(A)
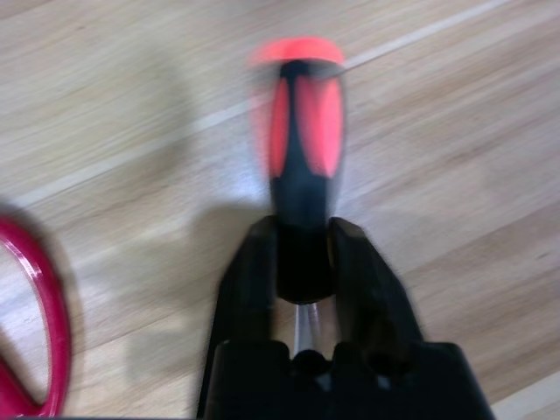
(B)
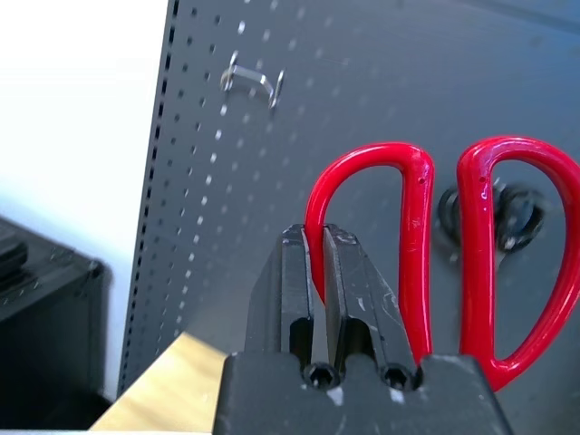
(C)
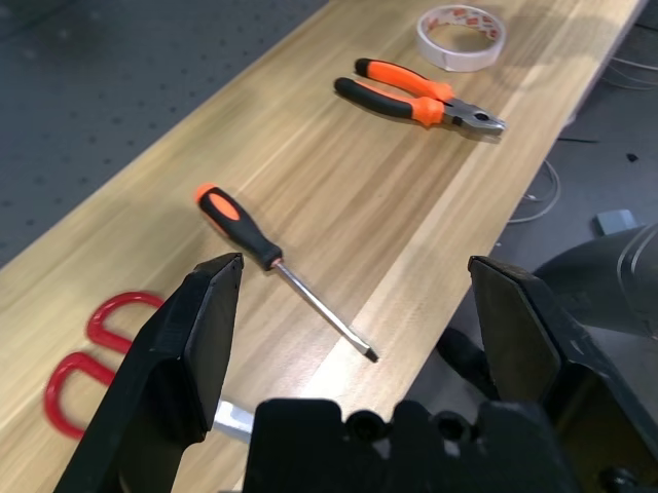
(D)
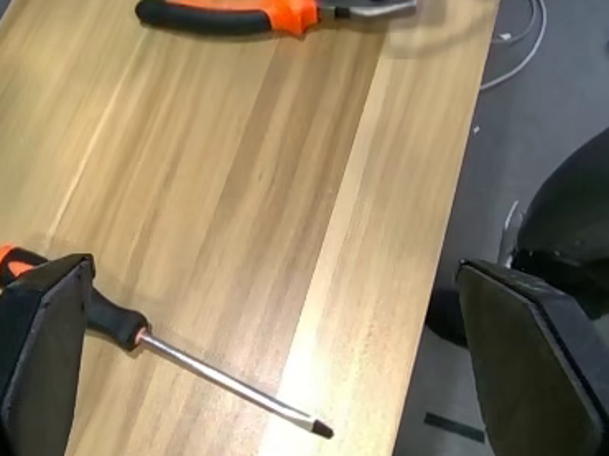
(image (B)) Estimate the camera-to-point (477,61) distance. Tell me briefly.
The depth is 258 mm.
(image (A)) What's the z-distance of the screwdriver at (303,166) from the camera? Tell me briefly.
115 mm or so.
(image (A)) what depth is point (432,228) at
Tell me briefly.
Depth: 122 mm.
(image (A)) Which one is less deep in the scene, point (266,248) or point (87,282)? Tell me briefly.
Point (266,248).
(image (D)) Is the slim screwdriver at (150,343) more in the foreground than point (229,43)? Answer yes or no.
Yes.
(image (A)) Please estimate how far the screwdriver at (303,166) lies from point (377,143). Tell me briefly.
Somewhere around 30 mm.
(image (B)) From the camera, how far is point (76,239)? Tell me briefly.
Roughly 568 mm from the viewpoint.
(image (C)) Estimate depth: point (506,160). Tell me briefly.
I'd say 334 mm.
